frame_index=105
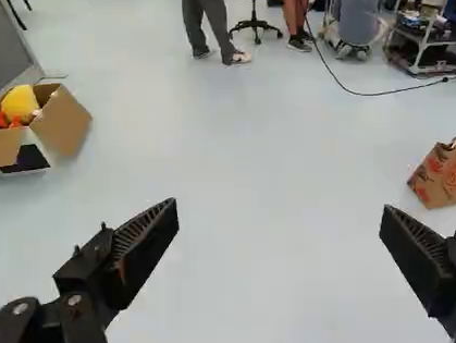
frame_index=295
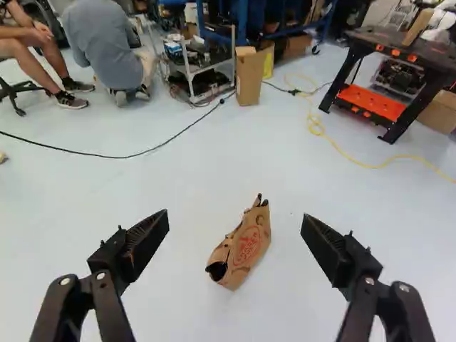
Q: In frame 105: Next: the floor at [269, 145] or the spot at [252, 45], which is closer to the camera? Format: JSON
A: {"answer": "floor at [269, 145]"}
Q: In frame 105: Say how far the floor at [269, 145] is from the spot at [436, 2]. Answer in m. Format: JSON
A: {"answer_m": 3.42}
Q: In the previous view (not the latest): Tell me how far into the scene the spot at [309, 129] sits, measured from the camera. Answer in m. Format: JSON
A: {"answer_m": 1.60}
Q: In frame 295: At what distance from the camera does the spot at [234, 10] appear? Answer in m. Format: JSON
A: {"answer_m": 1.77}
